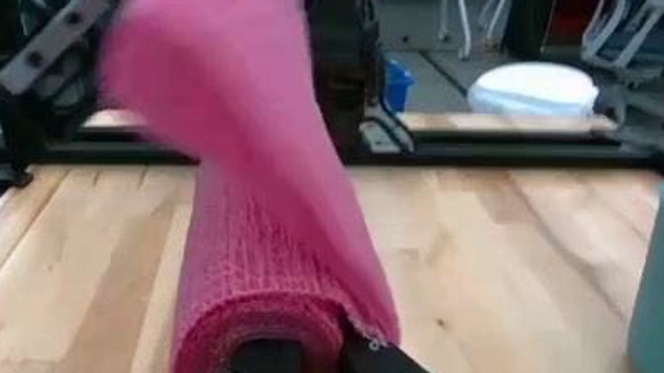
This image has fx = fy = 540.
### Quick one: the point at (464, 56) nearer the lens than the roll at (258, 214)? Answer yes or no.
no

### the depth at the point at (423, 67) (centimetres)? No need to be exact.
406 centimetres

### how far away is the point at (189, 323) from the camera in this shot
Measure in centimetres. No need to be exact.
8 centimetres

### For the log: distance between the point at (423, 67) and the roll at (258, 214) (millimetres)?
4087 millimetres

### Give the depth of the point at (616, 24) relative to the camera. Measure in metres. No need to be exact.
3.26 metres

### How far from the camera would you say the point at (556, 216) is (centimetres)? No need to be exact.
56 centimetres

